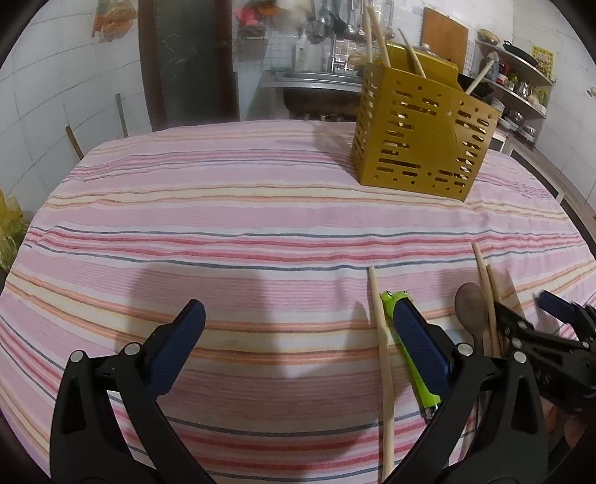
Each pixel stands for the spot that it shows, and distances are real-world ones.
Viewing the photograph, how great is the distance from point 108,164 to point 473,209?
0.514m

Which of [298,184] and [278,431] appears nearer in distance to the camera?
[278,431]

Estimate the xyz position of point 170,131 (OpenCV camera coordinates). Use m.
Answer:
(-0.218, -0.180, 0.321)

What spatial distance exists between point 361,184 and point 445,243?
0.109 m

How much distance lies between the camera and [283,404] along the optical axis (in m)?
0.096

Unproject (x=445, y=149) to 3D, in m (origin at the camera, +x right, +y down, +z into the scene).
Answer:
(0.157, -0.093, 0.196)

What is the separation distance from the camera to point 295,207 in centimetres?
19.9

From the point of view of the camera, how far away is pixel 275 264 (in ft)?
0.518

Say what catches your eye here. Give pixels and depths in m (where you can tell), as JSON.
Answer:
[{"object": "single chopstick", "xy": [384, 357], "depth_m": 0.115}, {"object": "green frog-headed utensil", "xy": [392, 300]}, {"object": "mustard-yellow slotted utensil holder", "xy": [421, 134], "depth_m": 0.189}, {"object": "dark wooden spoon", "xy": [471, 309], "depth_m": 0.131}, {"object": "pink striped cloth", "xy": [242, 223], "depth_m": 0.182}]

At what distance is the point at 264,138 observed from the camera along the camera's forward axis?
0.298m

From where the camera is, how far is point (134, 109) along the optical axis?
1.123 meters

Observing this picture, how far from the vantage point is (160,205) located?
0.191 metres

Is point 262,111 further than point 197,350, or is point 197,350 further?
point 262,111

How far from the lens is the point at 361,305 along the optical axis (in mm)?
139

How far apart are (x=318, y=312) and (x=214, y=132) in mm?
306

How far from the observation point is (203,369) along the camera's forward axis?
4.13 inches

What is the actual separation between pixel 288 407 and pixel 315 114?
3.538 feet
